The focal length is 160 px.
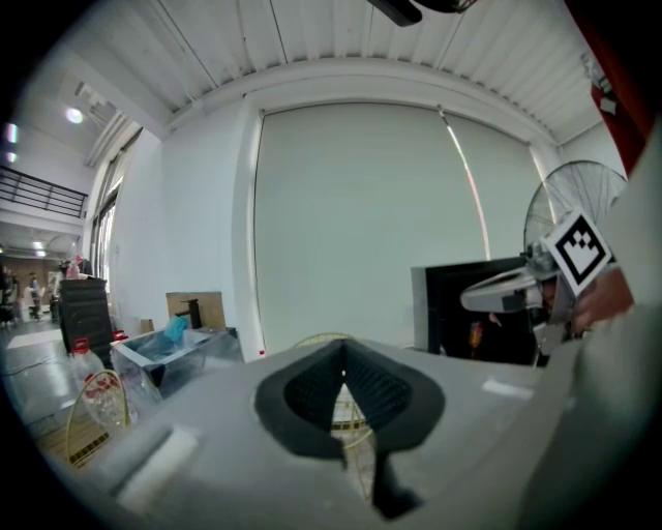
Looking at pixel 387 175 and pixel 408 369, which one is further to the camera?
pixel 387 175

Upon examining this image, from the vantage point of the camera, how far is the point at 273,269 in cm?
102.7

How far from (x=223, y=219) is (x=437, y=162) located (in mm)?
1638

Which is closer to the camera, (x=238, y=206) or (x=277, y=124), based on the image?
(x=238, y=206)

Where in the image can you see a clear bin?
[171,351]

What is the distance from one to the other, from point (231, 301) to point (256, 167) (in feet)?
3.417

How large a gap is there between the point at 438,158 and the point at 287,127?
131.7 cm

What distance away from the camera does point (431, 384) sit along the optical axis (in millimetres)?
46

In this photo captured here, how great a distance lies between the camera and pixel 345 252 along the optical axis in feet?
3.323

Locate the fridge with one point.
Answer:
(455,311)

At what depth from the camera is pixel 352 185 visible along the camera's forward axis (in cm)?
103.6

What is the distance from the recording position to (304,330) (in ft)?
3.274

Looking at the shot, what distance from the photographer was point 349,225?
1022 mm

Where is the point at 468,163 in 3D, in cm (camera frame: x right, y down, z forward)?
(119.0, -88.8, 102.5)

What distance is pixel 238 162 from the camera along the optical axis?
873 mm

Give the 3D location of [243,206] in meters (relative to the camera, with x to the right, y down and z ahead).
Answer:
(-0.644, -0.380, 0.965)

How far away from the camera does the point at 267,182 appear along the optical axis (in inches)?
41.92

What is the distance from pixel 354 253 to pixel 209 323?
1032mm

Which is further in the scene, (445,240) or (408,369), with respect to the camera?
(445,240)
